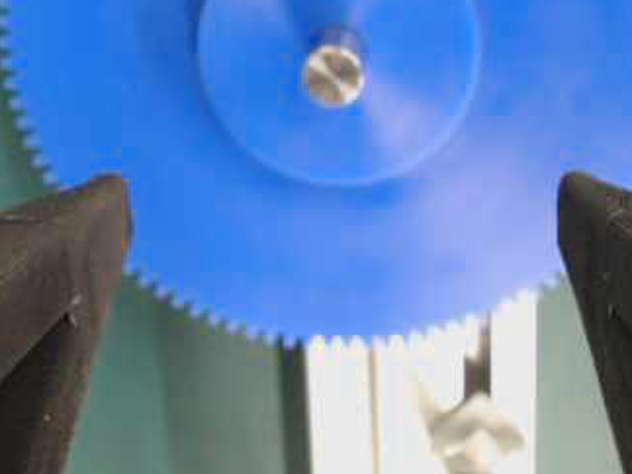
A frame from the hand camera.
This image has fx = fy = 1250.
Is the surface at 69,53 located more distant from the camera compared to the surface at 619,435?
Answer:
yep
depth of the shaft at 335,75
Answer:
approximately 246 millimetres
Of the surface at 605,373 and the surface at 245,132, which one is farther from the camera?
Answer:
the surface at 245,132
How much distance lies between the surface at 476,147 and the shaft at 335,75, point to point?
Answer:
approximately 47 millimetres
